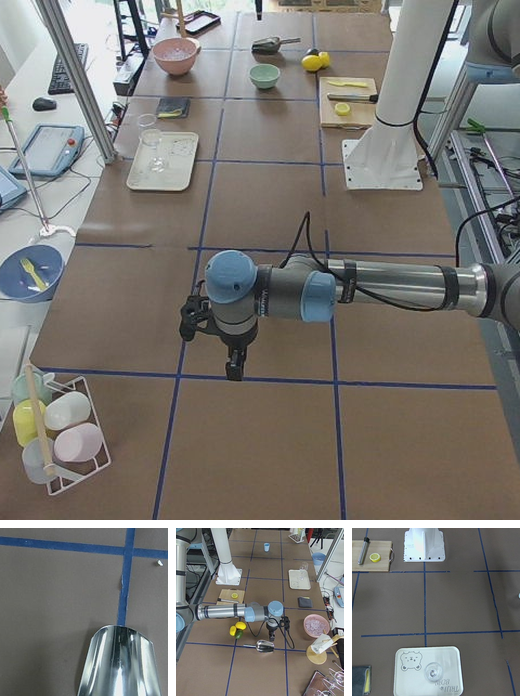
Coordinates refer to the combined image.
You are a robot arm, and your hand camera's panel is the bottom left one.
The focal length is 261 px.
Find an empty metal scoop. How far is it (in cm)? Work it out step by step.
Pixel: (120, 688)
Edges: (81, 679), (157, 679)
Size in the image = 157 - 81 = 76 px
True size ≈ 9.0 cm
Distance from the camera = focal length · true size / size in the image = 261 · 9.0 / 76 = 30.9 cm
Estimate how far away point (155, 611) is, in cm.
31.7
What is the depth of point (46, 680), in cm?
32.2
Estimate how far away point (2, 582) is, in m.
0.320
